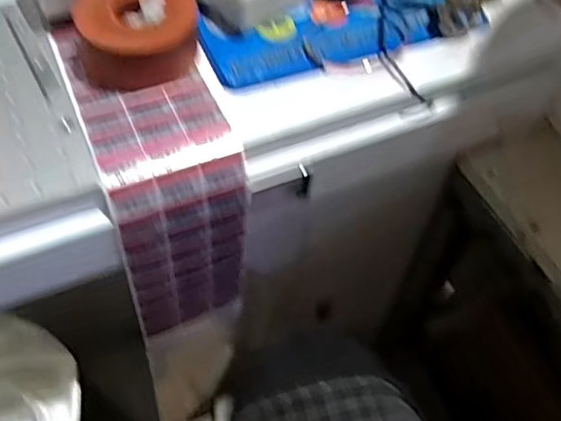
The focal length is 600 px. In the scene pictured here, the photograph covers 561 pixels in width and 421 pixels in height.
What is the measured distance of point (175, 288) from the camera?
21.01 inches

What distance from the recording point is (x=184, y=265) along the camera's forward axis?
20.31 inches

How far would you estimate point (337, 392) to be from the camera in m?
0.42

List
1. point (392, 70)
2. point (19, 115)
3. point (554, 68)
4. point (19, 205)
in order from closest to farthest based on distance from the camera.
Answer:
point (19, 205)
point (19, 115)
point (392, 70)
point (554, 68)

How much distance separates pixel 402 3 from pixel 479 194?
7.76 inches

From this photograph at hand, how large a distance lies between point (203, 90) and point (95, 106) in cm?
8.9

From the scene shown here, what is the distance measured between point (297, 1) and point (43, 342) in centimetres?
43.7

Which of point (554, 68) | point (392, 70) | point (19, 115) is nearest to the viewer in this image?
point (19, 115)

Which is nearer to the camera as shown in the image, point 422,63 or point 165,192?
point 165,192

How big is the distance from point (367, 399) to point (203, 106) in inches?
9.98

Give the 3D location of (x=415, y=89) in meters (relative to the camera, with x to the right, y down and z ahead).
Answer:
(0.109, -0.099, 0.508)

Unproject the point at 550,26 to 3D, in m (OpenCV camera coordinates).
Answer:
(0.245, -0.168, 0.576)

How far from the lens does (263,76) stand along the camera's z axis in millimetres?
508

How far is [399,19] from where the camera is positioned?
55.5cm

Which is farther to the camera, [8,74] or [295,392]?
[8,74]

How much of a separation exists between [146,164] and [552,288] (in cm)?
36.9

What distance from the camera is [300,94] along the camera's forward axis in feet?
1.64

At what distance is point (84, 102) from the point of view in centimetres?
48.1

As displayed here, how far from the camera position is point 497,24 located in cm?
58.9

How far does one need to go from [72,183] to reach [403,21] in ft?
1.07

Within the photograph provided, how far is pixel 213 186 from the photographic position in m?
0.47

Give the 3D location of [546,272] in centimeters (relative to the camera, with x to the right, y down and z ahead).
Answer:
(23.4, 5.5, 55.7)

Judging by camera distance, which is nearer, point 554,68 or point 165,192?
point 165,192
